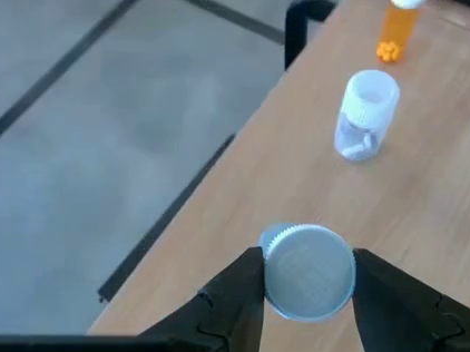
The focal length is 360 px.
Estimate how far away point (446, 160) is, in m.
0.256
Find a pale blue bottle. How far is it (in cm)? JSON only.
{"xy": [307, 273], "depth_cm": 9.5}
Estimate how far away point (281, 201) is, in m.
0.250
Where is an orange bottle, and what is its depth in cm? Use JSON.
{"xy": [397, 31], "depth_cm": 27.4}
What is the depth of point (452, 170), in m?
0.253
